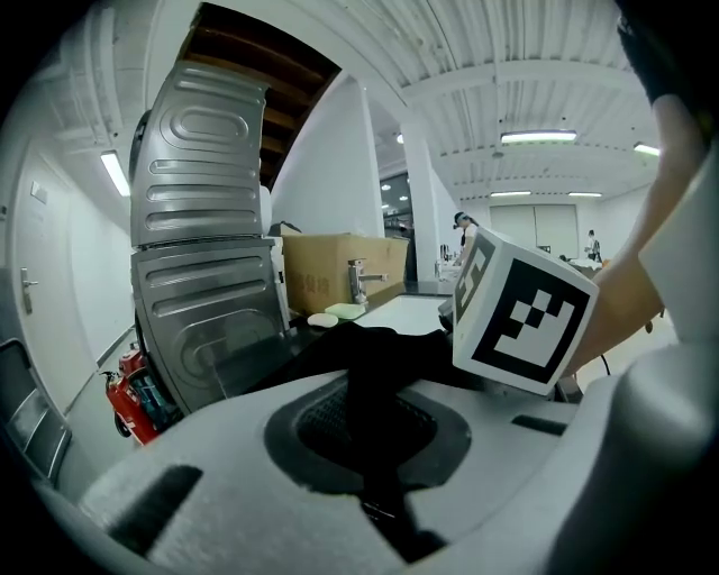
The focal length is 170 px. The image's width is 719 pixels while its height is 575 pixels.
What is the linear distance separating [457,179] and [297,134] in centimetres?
412.2

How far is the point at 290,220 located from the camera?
6.028ft

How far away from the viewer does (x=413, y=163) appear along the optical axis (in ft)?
5.578

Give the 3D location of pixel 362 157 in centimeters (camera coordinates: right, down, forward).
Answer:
(1.6, -102.5, 116.2)

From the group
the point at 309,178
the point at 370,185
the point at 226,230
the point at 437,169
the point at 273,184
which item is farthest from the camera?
the point at 437,169

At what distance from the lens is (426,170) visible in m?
1.646

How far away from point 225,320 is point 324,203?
1.329 meters

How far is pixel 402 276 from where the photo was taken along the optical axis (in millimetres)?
1076

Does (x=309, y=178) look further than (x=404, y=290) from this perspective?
Yes

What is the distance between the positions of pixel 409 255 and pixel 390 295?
1436mm

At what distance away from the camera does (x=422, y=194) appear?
173.2cm

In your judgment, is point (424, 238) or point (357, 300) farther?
point (424, 238)

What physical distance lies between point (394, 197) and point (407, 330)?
479.8 cm

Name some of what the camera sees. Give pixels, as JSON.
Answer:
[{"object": "black bag", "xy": [376, 349]}]

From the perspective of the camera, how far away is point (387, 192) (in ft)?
14.506

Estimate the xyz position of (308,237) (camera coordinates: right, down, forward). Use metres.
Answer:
(-0.247, -0.230, 0.768)

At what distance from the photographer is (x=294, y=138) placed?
4.518 ft

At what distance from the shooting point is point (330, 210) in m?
1.443
